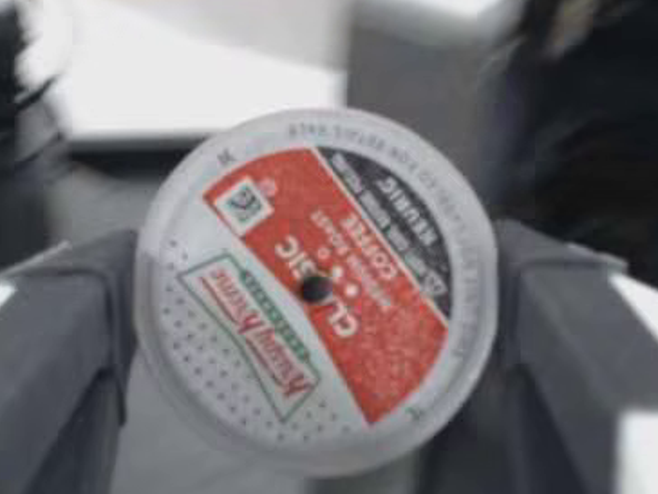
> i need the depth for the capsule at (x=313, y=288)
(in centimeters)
About 11.8 centimeters.
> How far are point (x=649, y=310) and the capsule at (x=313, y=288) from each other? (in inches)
About 1.5 inches.
